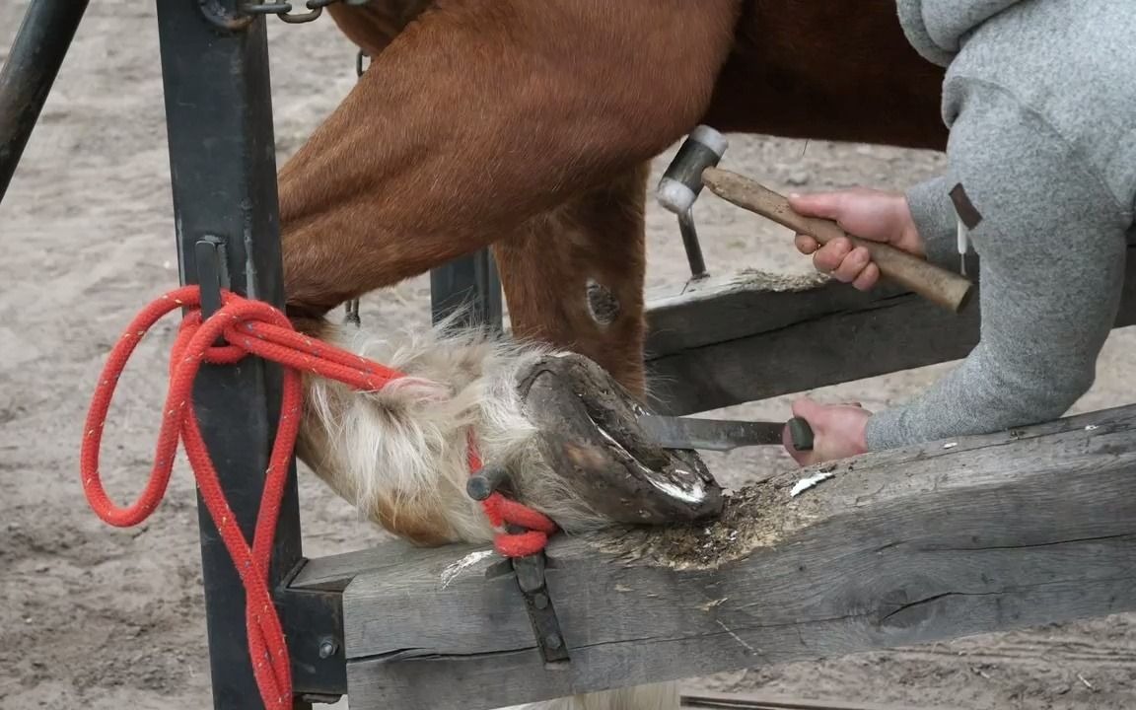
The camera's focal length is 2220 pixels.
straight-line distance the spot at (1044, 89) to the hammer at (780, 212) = 0.41 meters
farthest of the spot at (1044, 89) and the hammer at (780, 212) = The hammer at (780, 212)
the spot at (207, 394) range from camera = 1.97 meters
